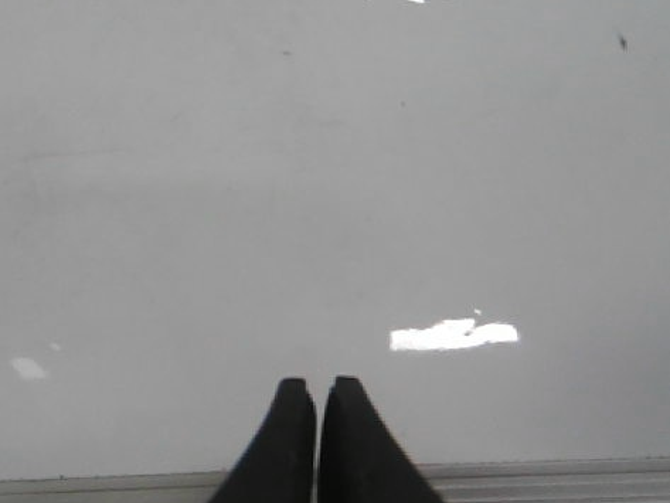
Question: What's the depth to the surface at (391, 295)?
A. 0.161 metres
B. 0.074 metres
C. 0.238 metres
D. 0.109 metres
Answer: A.

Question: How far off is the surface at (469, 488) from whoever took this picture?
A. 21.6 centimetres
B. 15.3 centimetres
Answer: B.

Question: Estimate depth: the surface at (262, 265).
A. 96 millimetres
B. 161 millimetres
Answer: B.

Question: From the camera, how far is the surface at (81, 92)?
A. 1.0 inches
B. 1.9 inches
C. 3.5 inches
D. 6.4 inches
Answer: D.

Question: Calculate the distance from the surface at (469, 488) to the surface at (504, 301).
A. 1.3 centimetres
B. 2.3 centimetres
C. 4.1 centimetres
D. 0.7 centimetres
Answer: C.

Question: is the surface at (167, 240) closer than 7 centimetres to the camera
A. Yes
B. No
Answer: B.

